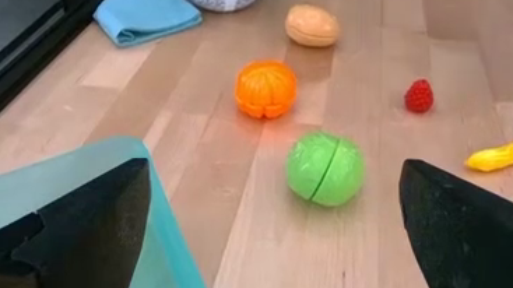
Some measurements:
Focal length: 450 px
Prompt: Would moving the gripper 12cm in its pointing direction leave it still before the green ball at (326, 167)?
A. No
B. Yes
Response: B

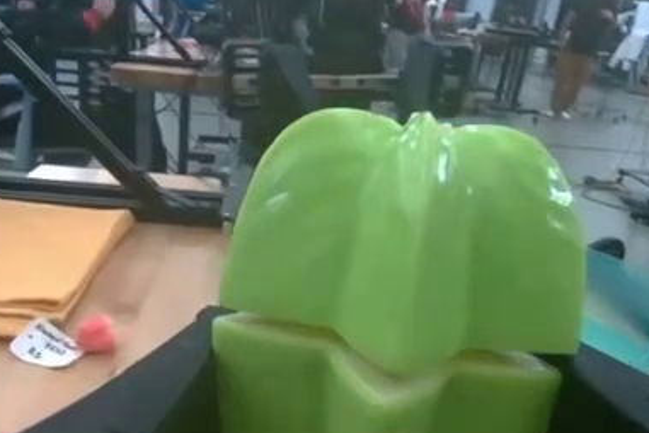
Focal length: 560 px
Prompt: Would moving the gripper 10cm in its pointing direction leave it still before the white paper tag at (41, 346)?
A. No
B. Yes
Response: B

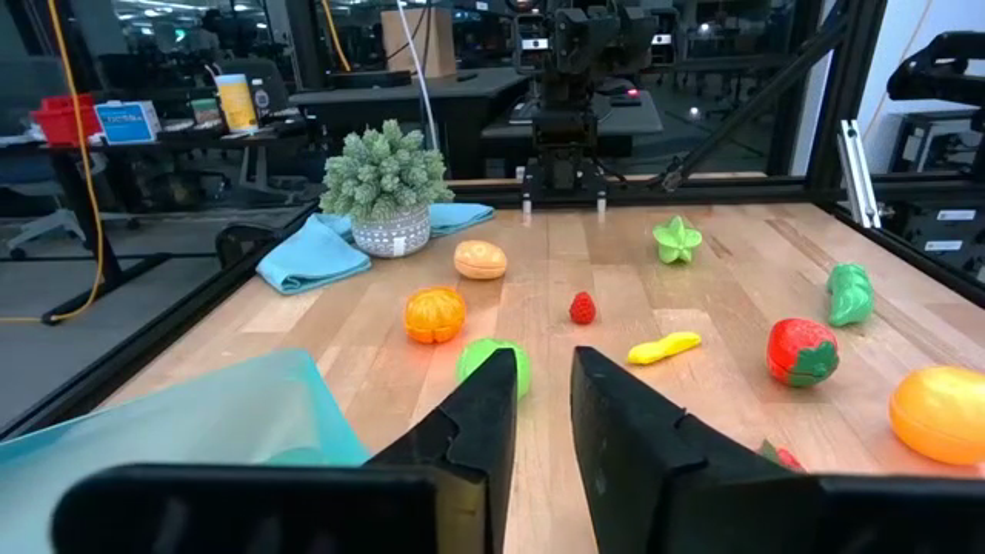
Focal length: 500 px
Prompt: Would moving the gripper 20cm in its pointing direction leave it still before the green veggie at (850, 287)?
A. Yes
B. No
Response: A

